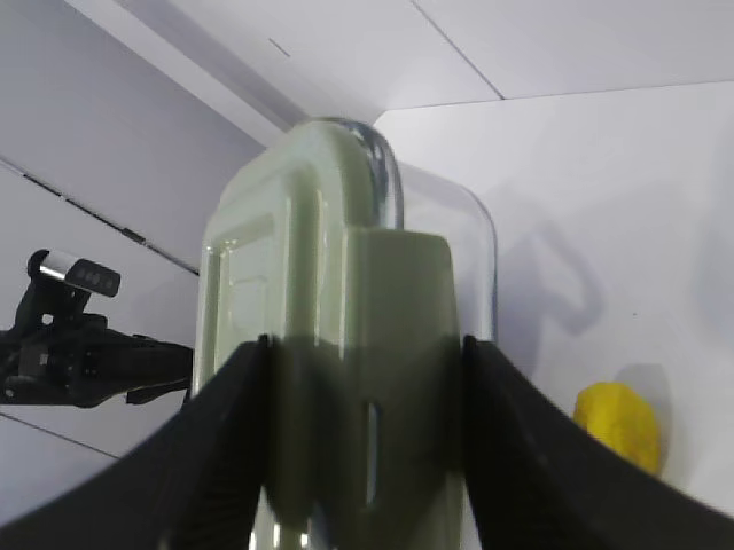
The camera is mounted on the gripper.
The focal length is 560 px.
Which is at less depth: pixel (171, 49) or pixel (653, 151)?
[A] pixel (171, 49)
[B] pixel (653, 151)

[B]

Report the point-to-point distance between pixel (247, 380) and pixel (267, 363).

1.2 cm.

Would you say pixel (84, 457) is behind pixel (247, 380), depth-wise, from the camera's view?
[A] Yes
[B] No

[A]

Depth of pixel (267, 128) from the viewer?
[A] 132.7 cm
[B] 80.9 cm

[A]

Given pixel (2, 268) and pixel (267, 363), return the one closer to the camera.
[A] pixel (267, 363)
[B] pixel (2, 268)

[A]

Pixel (2, 268) to pixel (267, 128), how far?
[A] 61.0 cm
[B] 29.0 cm

[A]

